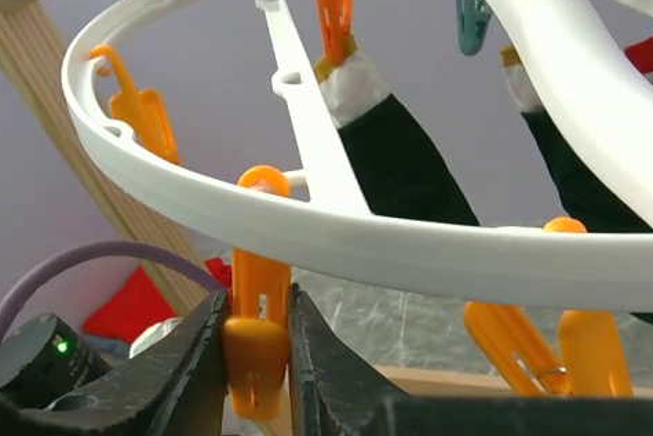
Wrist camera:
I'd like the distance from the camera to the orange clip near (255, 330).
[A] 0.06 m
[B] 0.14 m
[B] 0.14 m
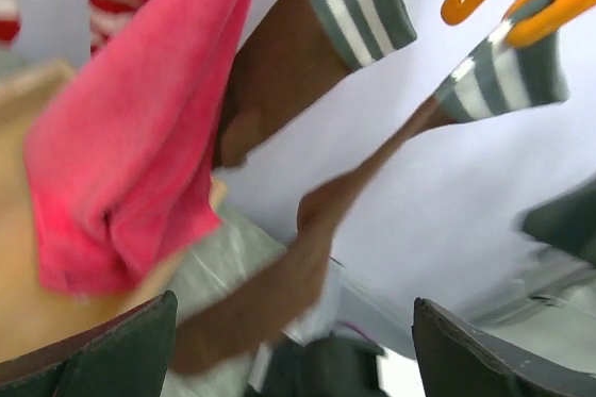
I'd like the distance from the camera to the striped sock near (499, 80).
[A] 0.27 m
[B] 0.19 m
[B] 0.19 m
